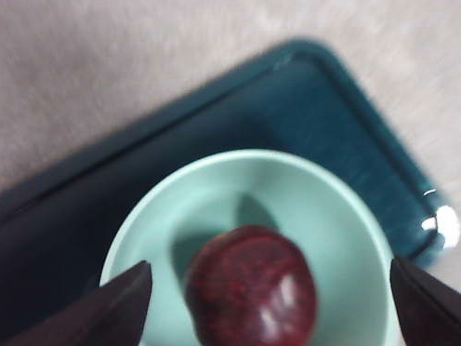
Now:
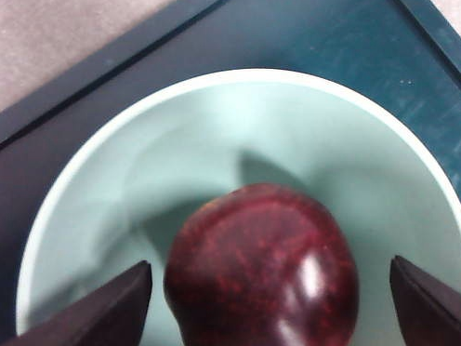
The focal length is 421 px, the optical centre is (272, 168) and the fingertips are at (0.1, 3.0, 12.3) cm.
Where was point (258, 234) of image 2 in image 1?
[256, 257]
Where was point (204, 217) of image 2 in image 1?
[219, 243]
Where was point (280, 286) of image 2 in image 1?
[269, 292]
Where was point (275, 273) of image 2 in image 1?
[265, 283]
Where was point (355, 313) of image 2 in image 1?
[316, 315]
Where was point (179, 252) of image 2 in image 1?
[201, 267]
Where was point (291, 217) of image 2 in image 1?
[278, 247]
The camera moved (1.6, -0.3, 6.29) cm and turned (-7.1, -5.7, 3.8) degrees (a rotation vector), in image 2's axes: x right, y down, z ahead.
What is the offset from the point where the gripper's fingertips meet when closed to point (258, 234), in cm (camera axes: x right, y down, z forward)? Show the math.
Same point in image 1: (256, 257)
Lens distortion: small
With the camera's turn undone = (256, 257) rotated by (7.1, 5.7, -3.8) degrees = (302, 203)
Shift in x = 302 - 258 = 44 px
Pixels from centre = 302 - 272 = 30 px
Depth = (focal length · move right - pixels from centre · move ahead) / shift = (421 · 1.6 - 30 · 6.29) / 44 = (673.6 - 188.7) / 44 = 484.9 / 44 = 11.0 cm
Right of the camera = (x - centre x) · depth / focal length = (258 - 272) · 11.0 / 421 = -0.4 cm
Down from the camera = (y - centre y) · depth / focal length = (234 - 168) · 11.0 / 421 = 1.7 cm
From the fingertips = (right, down, depth) - fingertips = (-0.4, 1.7, 11.0) - (0.1, 3.0, 12.3) = (-0.5, -1.3, -1.3) cm
Between the fingers? maybe
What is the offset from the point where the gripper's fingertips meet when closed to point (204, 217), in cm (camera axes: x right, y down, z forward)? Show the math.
Same point in image 1: (219, 243)
Lens distortion: small
With the camera's turn undone = (219, 243) rotated by (7.1, 5.7, -3.8) degrees = (265, 192)
Shift in x = 265 - 204 = 61 px
Pixels from centre = 265 - 272 = -7 px
Depth = (focal length · move right - pixels from centre · move ahead) / shift = (421 · 1.6 - (-7) · 6.29) / 61 = (673.6 - (-44.03)) / 61 = 717.63 / 61 = 11.8 cm
Right of the camera = (x - centre x) · depth / focal length = (204 - 272) · 11.8 / 421 = -1.9 cm
Down from the camera = (y - centre y) · depth / focal length = (217 - 168) · 11.8 / 421 = 1.4 cm
From the fingertips = (right, down, depth) - fingertips = (-1.9, 1.4, 11.8) - (0.1, 3.0, 12.3) = (-2.0, -1.6, -0.5) cm
Between the fingers? maybe
